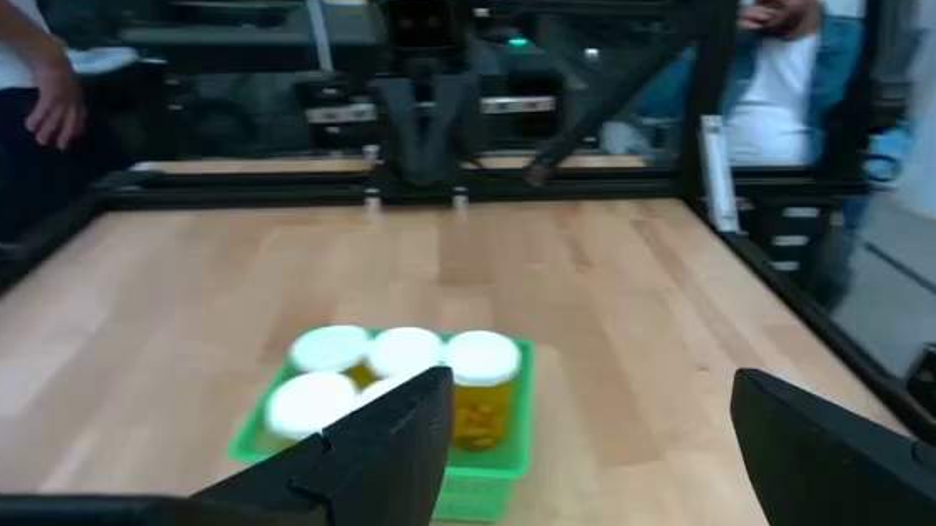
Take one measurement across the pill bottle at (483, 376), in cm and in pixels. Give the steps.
Real size ≈ 7.4 cm
Edges: (483, 331), (483, 450)
Size in pixels = 450 - 331 = 119 px
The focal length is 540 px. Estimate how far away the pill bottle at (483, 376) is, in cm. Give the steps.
Depth = focal length * real size / size in pixels = 540 * 7.4 / 119 = 33.6 cm
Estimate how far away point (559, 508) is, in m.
0.32
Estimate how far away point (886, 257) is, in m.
2.52
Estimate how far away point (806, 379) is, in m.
0.43
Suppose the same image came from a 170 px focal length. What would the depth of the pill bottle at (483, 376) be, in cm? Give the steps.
Depth = focal length * real size / size in pixels = 170 * 7.4 / 119 = 10.6 cm
